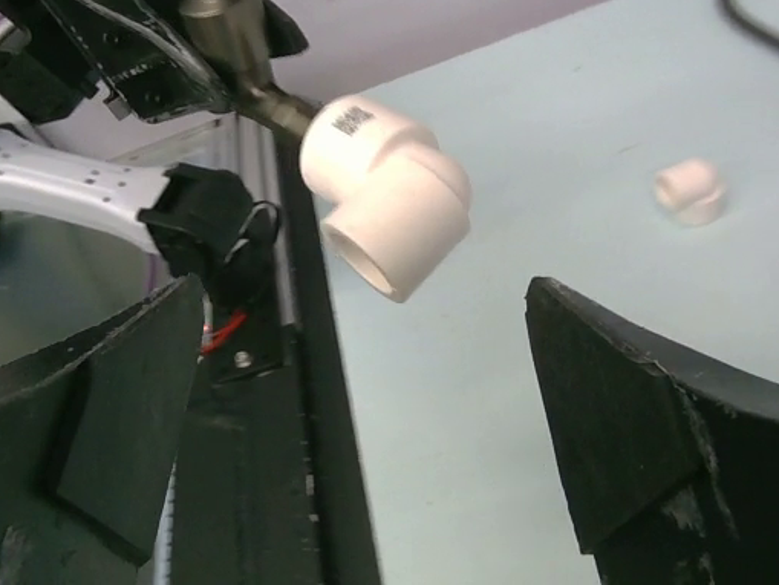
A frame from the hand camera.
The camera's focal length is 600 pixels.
the white elbow fitting @ (374, 163) left/right from fingers - right 0.3 cm
end effector advance needed to reach the white elbow fitting @ (374, 163) - 4.7 cm
